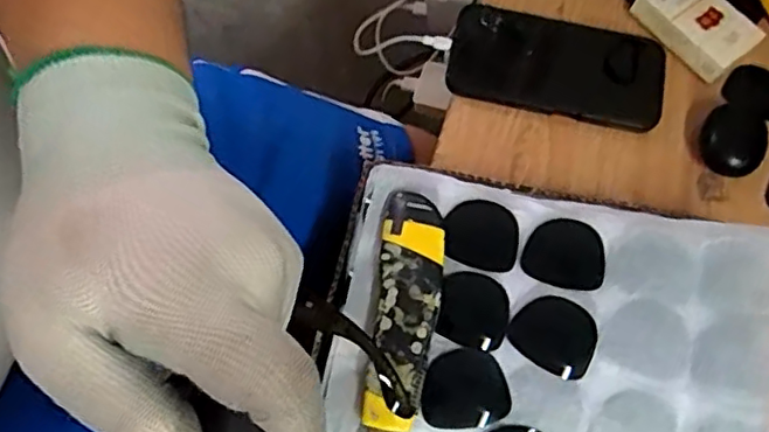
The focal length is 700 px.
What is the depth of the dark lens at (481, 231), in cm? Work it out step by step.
Edge pixels: (445, 235), (518, 235)
True size ≈ 4.7 cm
Size in pixels = 518 - 445 = 73 px
Depth = focal length * true size / size in pixels = 700 * 4.7 / 73 = 45.1 cm
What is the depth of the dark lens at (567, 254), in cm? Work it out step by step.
Edge pixels: (521, 255), (604, 255)
True size ≈ 5.3 cm
Size in pixels = 604 - 521 = 83 px
Depth = focal length * true size / size in pixels = 700 * 5.3 / 83 = 44.7 cm
